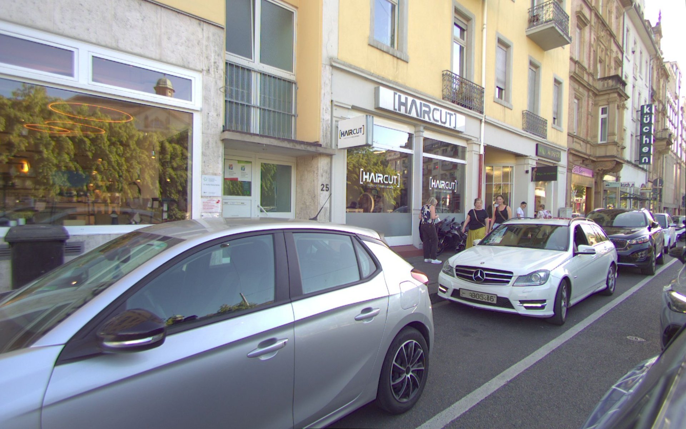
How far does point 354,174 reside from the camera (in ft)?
50.7

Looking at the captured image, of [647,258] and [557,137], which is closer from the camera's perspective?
[647,258]

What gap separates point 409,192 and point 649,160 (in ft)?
97.8

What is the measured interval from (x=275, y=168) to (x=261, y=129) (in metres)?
1.57

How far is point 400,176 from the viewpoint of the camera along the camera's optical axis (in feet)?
32.0

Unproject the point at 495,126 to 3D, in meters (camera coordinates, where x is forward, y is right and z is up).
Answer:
(12.83, 5.68, 2.91)

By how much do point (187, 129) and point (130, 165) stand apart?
5.32m

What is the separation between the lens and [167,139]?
25.2 ft

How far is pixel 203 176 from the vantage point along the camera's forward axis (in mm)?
6081

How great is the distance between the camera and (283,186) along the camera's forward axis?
881cm

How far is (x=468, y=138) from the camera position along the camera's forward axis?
12.1 meters

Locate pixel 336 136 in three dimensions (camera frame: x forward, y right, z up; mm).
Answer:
(8024, -55, 1603)

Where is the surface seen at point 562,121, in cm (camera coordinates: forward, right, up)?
(1759, 1110, 425)

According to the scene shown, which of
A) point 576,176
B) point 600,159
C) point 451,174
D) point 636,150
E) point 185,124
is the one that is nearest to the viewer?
point 185,124

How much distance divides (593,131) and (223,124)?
897 inches

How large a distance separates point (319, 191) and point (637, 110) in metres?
32.6

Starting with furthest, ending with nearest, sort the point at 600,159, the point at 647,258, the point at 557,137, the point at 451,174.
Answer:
the point at 600,159 > the point at 557,137 > the point at 451,174 > the point at 647,258

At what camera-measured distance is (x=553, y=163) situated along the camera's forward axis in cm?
1476

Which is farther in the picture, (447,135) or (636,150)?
(636,150)

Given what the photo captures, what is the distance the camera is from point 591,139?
801 inches

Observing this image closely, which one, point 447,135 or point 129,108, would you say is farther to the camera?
point 447,135

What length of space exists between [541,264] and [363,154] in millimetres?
11475

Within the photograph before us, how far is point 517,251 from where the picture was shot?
5.41m
